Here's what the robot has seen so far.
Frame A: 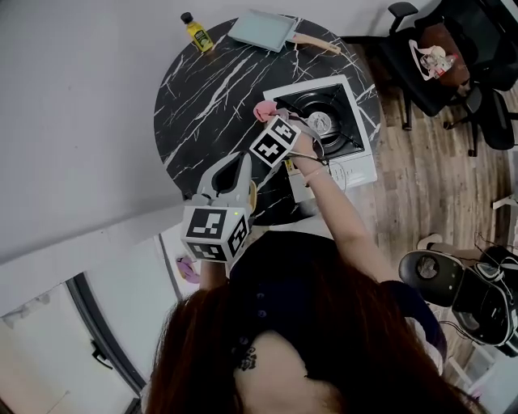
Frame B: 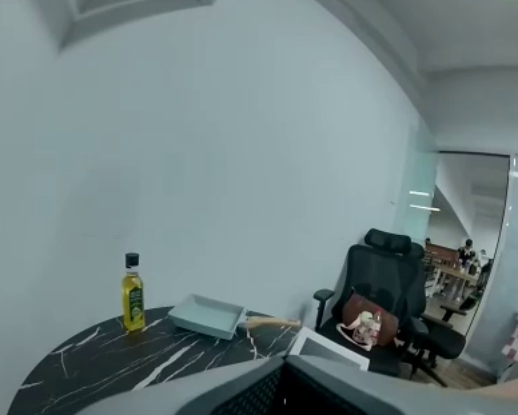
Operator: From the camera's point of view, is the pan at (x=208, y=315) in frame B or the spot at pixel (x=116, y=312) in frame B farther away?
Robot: the spot at pixel (x=116, y=312) in frame B
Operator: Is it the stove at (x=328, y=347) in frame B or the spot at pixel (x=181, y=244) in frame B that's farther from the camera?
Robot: the spot at pixel (x=181, y=244) in frame B
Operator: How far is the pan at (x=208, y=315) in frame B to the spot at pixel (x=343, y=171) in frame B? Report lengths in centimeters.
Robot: 116.2 centimetres
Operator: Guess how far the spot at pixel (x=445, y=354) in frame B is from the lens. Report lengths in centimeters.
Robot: 79.8 centimetres
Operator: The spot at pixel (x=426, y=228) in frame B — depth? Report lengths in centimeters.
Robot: 206.8 centimetres
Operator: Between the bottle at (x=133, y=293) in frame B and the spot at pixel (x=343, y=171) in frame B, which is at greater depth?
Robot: the spot at pixel (x=343, y=171) in frame B
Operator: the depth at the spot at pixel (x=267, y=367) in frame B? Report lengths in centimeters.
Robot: 7.5 centimetres
